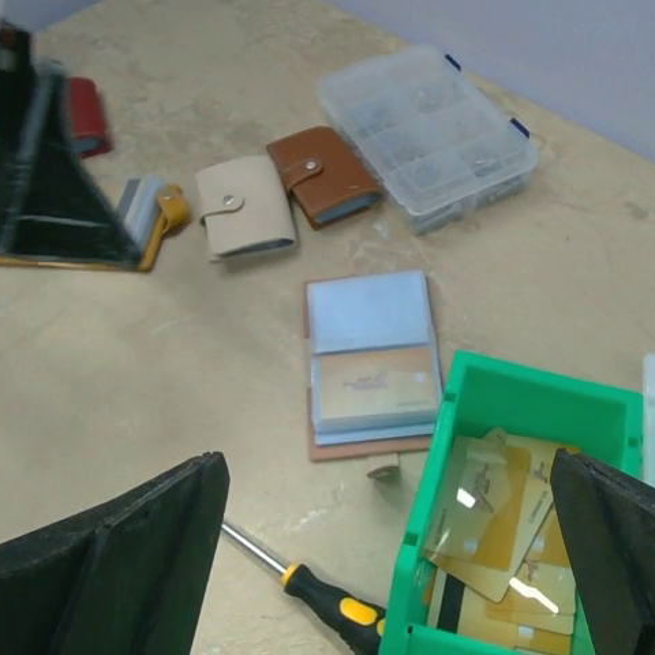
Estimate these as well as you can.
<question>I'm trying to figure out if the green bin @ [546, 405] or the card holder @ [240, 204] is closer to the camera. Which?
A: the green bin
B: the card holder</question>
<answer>A</answer>
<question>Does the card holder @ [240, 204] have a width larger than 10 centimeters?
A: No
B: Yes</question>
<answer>A</answer>
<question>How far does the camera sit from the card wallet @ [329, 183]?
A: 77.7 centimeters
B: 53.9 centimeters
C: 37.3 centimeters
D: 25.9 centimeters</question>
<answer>B</answer>
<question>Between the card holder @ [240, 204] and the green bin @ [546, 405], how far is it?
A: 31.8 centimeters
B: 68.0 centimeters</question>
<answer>A</answer>
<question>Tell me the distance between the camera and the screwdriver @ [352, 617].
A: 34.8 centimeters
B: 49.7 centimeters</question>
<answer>A</answer>
